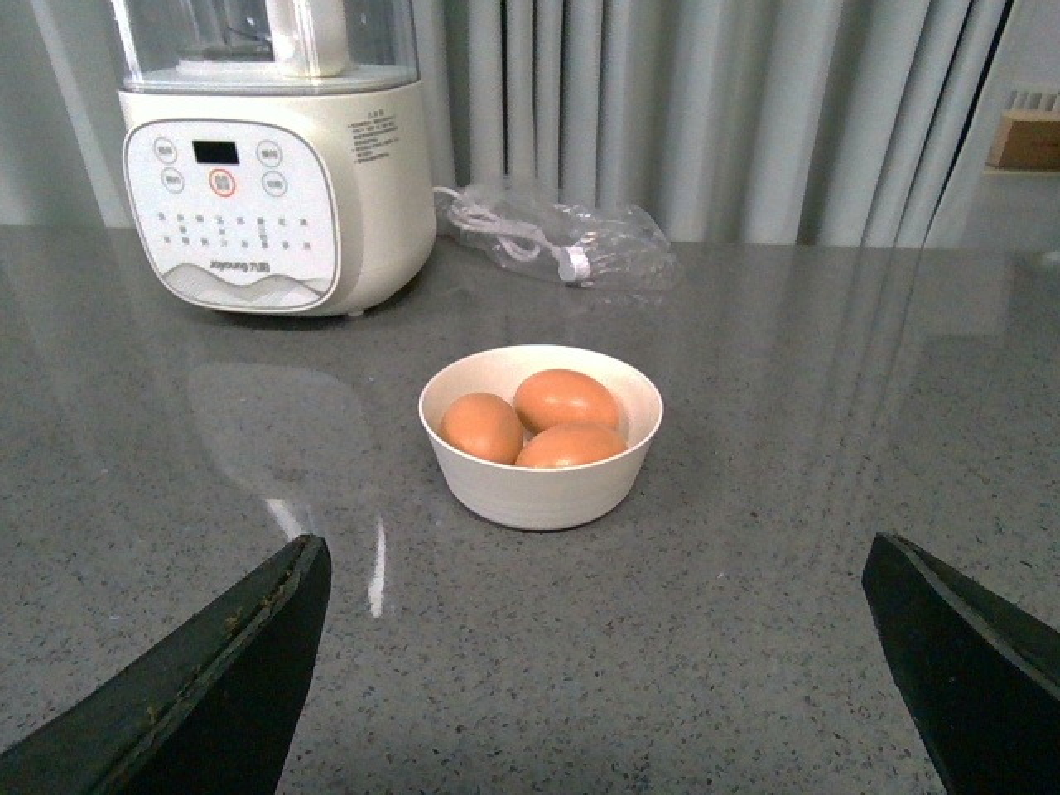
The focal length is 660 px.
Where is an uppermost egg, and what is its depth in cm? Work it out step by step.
Location: (554, 396)
Opposite edges: (514, 403), (613, 397)
Size in the image = sqrt((613 - 514)^2 + (403 - 397)^2) = 99 px
Real size ≈ 5.3 cm
Depth = focal length * real size / size in the image = 660 * 5.3 / 99 = 35.3 cm
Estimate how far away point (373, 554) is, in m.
0.30
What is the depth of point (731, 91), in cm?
65.7
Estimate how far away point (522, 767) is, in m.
0.22
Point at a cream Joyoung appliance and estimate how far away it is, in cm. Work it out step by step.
Location: (277, 169)
Opposite edges: (124, 165), (425, 142)
Size in the image = sqrt((425 - 124)^2 + (165 - 142)^2) = 302 px
Real size ≈ 21.4 cm
Depth = focal length * real size / size in the image = 660 * 21.4 / 302 = 46.8 cm
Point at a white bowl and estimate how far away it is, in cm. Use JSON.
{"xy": [520, 497], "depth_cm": 29.2}
